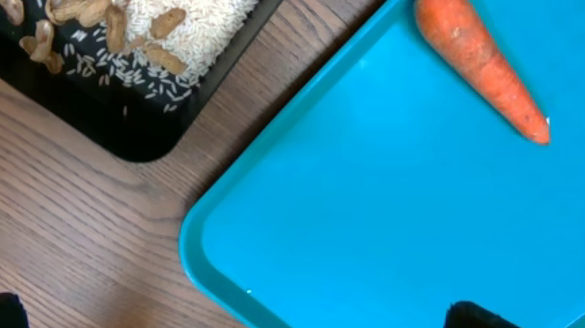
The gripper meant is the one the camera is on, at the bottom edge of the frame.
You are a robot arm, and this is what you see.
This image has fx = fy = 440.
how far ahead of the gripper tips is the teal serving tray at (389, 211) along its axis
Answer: Approx. 0.189m.
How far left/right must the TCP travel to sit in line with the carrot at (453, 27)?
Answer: Right: 0.120m.
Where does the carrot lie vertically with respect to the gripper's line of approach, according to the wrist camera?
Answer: Up: 0.033m.
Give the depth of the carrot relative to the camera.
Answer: Approx. 0.241m.
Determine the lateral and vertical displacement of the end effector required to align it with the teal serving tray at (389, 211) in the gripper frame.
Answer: Right: 0.107m, down: 0.092m.
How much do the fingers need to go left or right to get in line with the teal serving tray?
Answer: Right: 0.107m.
